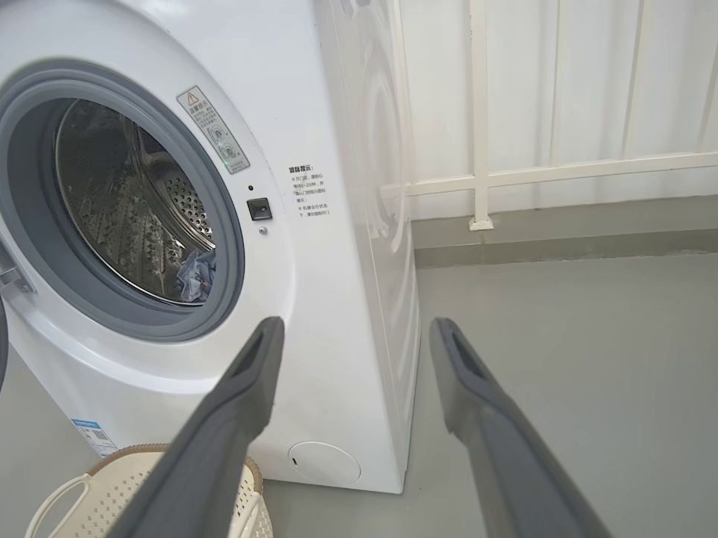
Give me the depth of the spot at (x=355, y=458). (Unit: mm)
484 mm.
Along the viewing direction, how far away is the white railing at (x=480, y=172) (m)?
1.066 m.
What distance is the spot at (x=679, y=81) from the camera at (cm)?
91.2 cm.
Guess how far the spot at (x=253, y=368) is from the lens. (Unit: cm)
7.9 cm.
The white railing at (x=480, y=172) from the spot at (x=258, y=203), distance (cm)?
87.0 cm.
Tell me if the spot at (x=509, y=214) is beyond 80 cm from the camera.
Yes.
